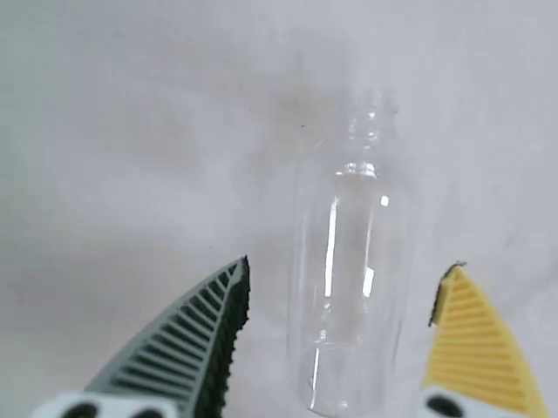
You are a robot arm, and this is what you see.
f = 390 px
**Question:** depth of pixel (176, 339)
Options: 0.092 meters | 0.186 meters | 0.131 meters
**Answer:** 0.092 meters

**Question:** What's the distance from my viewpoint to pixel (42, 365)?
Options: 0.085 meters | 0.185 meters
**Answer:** 0.185 meters

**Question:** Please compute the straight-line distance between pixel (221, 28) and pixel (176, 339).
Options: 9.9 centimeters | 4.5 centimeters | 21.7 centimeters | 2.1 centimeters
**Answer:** 9.9 centimeters

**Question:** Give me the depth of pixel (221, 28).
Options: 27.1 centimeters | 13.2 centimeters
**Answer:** 13.2 centimeters

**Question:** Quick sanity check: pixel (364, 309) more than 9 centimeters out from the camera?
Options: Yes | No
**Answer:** Yes

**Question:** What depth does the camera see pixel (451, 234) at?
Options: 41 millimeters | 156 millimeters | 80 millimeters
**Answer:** 156 millimeters

